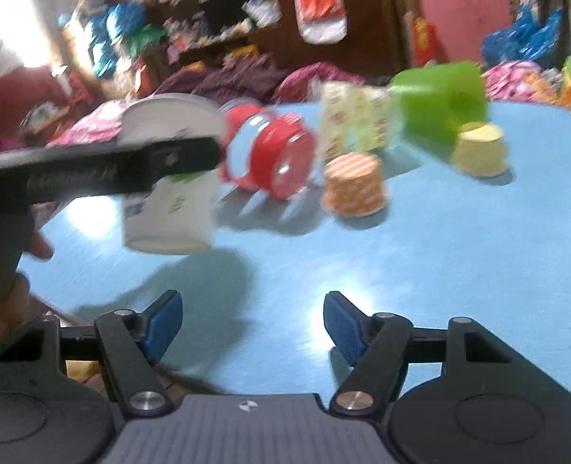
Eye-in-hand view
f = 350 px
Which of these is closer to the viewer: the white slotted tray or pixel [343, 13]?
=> I can't spot any white slotted tray.
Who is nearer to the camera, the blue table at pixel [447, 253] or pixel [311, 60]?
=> Comparing the blue table at pixel [447, 253] and pixel [311, 60], the smaller distance from the camera belongs to the blue table at pixel [447, 253].
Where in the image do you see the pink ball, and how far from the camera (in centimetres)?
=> I'd need a view that shows the pink ball, and this one doesn't.
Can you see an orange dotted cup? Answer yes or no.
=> yes
